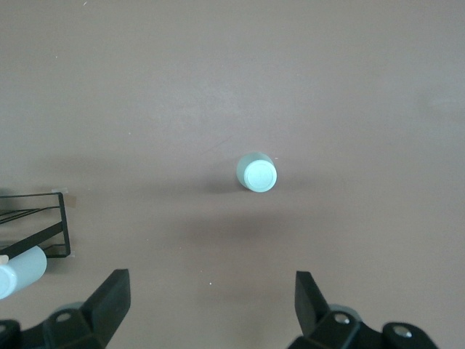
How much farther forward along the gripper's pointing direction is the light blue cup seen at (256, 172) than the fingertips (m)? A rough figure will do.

0.31 m

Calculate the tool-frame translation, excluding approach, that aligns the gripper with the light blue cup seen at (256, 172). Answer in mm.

right: 50 mm; up: 28 mm

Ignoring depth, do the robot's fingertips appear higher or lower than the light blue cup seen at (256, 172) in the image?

lower

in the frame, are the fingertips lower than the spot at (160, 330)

no

